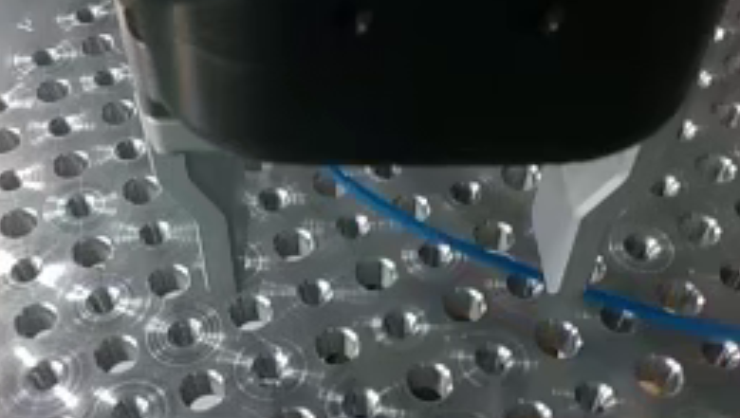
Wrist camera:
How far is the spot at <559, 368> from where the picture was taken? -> 6.8 in.
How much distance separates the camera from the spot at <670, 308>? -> 7.2 in.
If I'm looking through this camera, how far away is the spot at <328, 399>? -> 6.6 in.
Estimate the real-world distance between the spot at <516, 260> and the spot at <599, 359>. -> 1.1 in.
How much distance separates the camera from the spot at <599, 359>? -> 6.9 in.
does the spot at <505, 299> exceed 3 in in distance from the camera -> Yes.
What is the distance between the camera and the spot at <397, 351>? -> 6.9 in.
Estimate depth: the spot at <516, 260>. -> 7.5 in.
